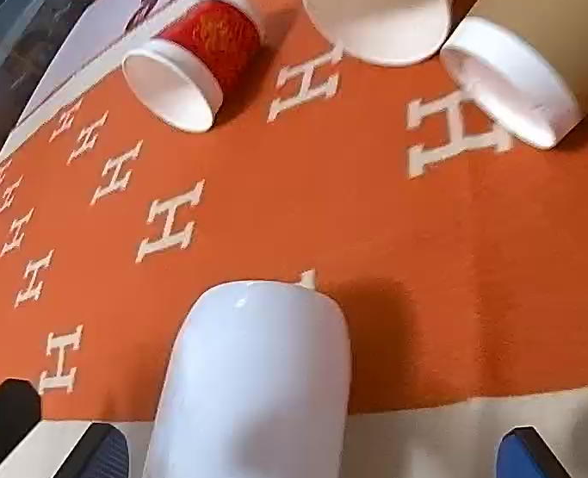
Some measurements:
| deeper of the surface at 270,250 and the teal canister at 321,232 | Can't see any teal canister |
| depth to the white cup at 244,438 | 14.0 cm |
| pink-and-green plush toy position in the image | Not visible |
